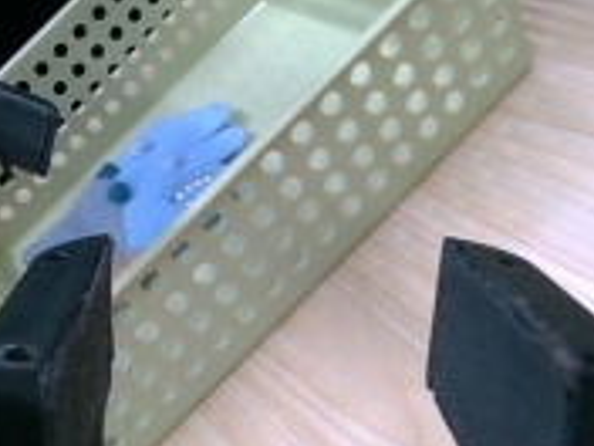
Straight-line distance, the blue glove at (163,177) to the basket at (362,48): 15 centimetres.
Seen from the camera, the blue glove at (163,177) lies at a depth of 37 centimetres.
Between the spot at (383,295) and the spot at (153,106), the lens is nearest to the spot at (383,295).
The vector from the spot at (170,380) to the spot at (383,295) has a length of 9 centimetres.
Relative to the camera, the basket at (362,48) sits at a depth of 26 centimetres.
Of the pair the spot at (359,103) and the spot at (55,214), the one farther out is the spot at (55,214).
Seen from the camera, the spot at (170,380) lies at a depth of 28 centimetres.
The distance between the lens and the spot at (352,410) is 27 centimetres.
